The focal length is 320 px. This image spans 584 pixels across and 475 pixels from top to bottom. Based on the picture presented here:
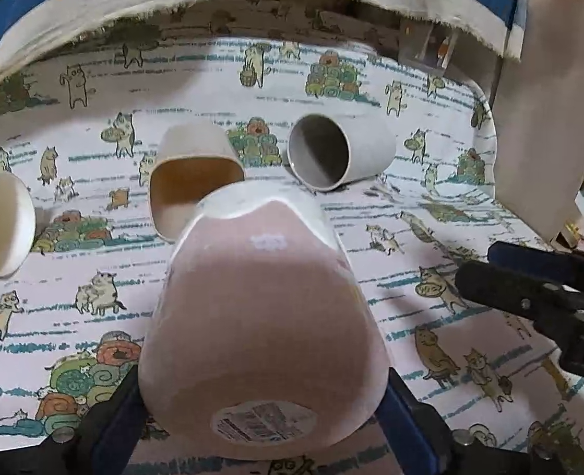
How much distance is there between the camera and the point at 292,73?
13.43 inches

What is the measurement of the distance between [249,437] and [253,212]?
7.6 cm

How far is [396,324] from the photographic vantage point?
191mm

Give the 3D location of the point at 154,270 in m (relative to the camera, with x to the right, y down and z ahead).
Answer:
(-0.092, 0.021, 0.201)

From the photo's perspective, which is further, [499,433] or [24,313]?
[24,313]

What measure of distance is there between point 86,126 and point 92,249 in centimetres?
16.8

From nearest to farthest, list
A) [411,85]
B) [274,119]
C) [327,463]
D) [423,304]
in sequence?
[327,463]
[423,304]
[274,119]
[411,85]

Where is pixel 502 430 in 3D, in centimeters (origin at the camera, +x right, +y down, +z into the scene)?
(12.5, 10.2, 13.0)

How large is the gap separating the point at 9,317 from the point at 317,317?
199 mm

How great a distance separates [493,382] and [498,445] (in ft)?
0.14

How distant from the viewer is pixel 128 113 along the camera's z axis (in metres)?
0.30

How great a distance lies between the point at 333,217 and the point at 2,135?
0.38 meters

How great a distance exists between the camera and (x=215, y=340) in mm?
72

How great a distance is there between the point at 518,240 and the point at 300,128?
1.013 feet

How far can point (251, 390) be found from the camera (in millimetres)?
73

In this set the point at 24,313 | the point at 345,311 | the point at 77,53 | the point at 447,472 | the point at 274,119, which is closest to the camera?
the point at 447,472

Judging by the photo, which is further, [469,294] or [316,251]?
[469,294]

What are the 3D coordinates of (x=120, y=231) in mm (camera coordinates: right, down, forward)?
(-138, -9, 234)

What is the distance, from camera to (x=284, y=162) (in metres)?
0.38

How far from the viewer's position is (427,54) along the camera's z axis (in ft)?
1.22

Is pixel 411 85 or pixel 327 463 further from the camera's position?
pixel 411 85

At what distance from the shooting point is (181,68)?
296 mm

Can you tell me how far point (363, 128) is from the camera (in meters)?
0.32
